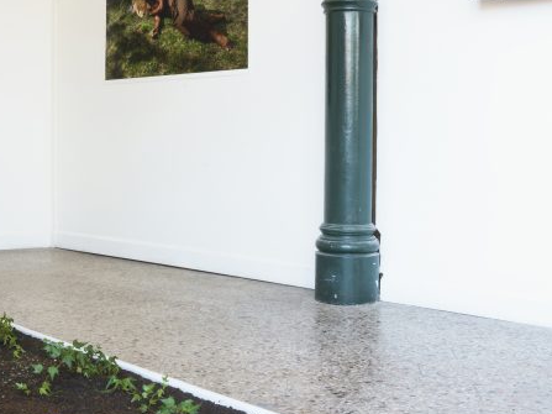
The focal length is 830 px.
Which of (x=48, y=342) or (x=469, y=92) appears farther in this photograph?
(x=469, y=92)

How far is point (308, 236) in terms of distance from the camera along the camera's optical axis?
4526 millimetres

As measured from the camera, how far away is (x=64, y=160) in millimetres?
6187

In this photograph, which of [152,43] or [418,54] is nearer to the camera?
[418,54]

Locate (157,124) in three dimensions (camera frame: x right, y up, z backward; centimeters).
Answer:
(-78, 55, -540)

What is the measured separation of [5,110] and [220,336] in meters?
3.51

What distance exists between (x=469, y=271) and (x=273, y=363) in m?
1.38

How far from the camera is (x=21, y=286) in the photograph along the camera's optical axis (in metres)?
4.45

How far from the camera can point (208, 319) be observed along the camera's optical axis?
3.65 metres

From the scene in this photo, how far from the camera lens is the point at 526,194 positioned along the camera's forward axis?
3.70 m

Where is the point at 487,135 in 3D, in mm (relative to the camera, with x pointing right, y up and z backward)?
(952, 326, -3815)

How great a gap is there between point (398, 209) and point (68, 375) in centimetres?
206

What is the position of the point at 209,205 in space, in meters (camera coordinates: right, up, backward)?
(-0.41, 0.01, -5.07)

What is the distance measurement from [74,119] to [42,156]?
16.9 inches

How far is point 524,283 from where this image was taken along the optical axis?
12.2ft

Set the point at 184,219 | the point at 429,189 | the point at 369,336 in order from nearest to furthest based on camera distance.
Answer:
the point at 369,336
the point at 429,189
the point at 184,219

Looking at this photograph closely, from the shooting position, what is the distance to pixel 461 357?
10.0 feet

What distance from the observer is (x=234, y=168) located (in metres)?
4.91

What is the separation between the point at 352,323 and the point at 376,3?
5.10ft

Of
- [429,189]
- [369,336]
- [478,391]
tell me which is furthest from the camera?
[429,189]

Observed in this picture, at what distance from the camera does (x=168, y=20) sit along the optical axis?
528 cm

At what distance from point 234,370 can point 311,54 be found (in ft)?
7.15

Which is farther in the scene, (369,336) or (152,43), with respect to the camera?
(152,43)
